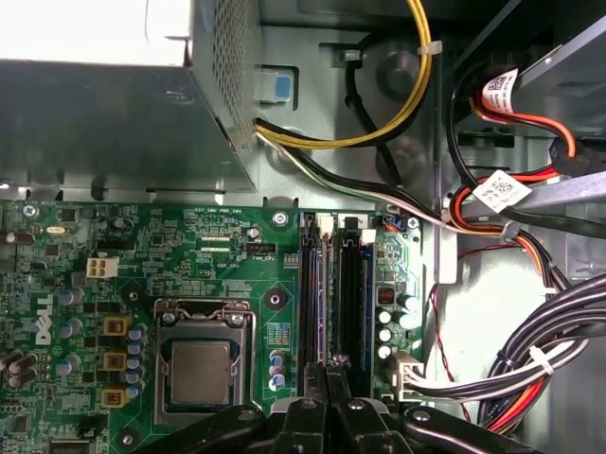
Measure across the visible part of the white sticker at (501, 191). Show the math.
Physical span: about 1.3 cm
Edges: (488, 178), (514, 203)
Span in the image = sqrt((514 - 488)^2 + (203 - 178)^2) = 36 px
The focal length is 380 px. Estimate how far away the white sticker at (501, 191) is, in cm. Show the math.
Distance from the camera = focal length * physical span / span in the image = 380 * 1.3 / 36 = 13.7 cm
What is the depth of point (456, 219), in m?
0.19
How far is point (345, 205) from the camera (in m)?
0.21
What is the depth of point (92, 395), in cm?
19.5
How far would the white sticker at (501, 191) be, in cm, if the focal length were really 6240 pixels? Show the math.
Distance from the camera = focal length * physical span / span in the image = 6240 * 1.3 / 36 = 225.3 cm
